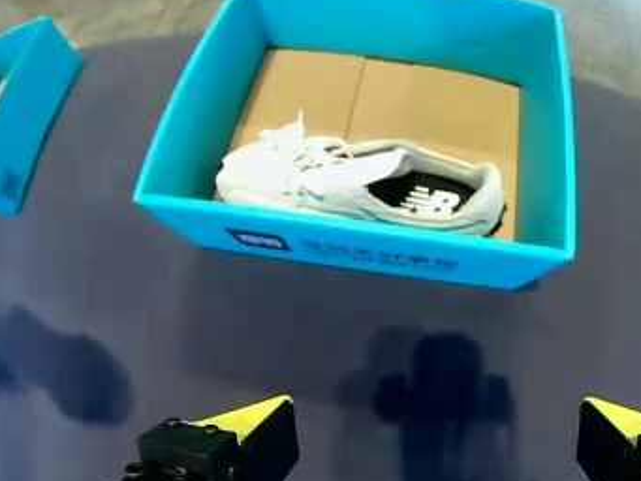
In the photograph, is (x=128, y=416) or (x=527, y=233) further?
(x=128, y=416)

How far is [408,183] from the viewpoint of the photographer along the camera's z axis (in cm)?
38.4

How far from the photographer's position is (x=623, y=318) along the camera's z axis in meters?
0.354

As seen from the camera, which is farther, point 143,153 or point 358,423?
point 143,153

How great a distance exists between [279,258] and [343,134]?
6.42 inches

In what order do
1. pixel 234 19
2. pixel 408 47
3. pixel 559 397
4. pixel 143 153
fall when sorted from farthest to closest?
1. pixel 143 153
2. pixel 408 47
3. pixel 234 19
4. pixel 559 397

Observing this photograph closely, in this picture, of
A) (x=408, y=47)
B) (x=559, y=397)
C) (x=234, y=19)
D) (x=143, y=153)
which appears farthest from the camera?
(x=143, y=153)

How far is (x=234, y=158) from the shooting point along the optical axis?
0.406 m

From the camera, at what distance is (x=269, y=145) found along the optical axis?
1.260 ft

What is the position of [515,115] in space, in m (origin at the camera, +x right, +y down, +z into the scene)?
(0.238, -0.164, 0.440)

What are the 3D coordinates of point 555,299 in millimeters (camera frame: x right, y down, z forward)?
(256, 65, 376)

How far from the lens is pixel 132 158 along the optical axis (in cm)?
51.3

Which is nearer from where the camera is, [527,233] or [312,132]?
[527,233]

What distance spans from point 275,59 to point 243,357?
384 mm

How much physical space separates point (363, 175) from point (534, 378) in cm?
27.7

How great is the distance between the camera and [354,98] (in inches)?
18.74

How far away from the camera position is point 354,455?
36.7 centimetres

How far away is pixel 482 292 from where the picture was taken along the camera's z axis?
0.392 metres

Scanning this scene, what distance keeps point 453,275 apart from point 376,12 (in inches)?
12.63

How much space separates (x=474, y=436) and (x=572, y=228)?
0.239 m

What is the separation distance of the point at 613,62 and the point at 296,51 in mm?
1683

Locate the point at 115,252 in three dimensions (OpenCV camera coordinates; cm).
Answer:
(-27.7, 1.2, 47.6)

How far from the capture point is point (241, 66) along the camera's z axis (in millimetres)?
459
